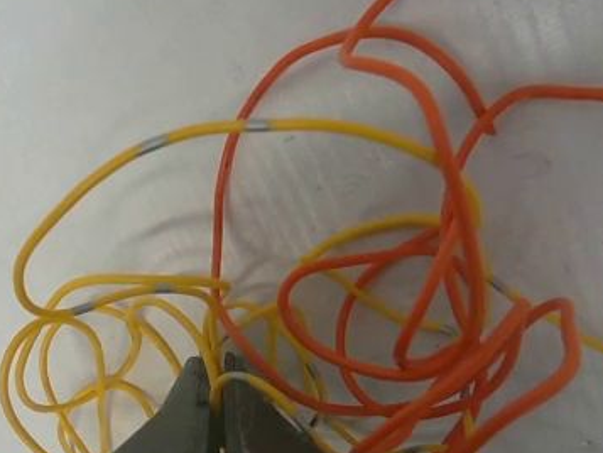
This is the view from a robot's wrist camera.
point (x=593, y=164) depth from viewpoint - 13 cm
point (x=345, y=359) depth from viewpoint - 14 cm
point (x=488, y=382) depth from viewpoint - 14 cm
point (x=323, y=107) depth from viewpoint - 14 cm
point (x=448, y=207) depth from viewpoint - 14 cm
